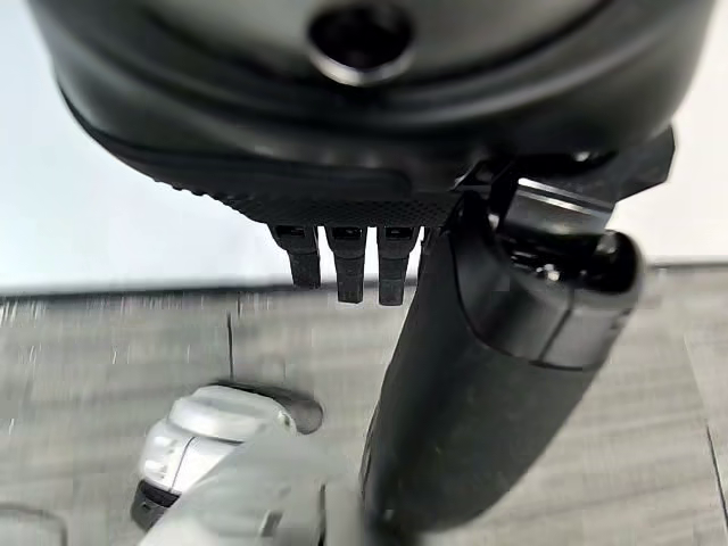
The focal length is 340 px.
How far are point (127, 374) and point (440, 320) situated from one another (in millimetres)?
640

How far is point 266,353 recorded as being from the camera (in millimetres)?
578

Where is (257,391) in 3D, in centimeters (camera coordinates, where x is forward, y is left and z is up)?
(56.5, 20.0, -17.1)

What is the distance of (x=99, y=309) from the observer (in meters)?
0.549

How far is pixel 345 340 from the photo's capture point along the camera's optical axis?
58.9 centimetres

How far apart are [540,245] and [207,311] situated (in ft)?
1.952

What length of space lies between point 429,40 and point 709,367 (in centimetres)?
87.6

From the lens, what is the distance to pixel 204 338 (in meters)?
0.564

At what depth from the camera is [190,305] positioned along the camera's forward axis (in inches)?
22.20

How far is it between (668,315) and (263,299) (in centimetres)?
74.2

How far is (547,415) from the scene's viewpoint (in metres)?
0.065

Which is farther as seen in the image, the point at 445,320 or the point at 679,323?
the point at 679,323

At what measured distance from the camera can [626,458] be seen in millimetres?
612

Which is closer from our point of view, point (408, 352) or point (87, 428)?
point (408, 352)

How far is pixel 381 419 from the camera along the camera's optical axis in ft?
0.281

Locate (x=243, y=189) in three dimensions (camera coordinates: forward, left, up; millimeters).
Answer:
(65, 26, 18)

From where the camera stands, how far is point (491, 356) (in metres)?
0.058

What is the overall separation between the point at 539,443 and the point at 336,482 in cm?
7.5

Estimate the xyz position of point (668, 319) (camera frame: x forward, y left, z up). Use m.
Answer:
(0.650, -0.540, -0.060)

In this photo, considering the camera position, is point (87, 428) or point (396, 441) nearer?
point (396, 441)
